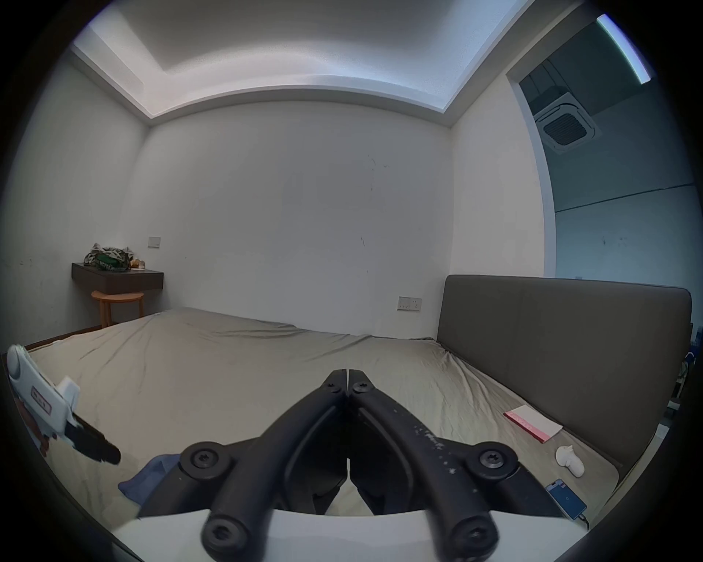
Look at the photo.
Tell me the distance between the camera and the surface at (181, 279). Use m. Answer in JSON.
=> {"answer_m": 1.28}
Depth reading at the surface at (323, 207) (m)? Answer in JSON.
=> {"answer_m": 1.36}
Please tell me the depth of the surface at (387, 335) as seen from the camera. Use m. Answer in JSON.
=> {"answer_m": 1.44}
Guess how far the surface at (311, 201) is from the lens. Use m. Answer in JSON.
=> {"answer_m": 1.35}
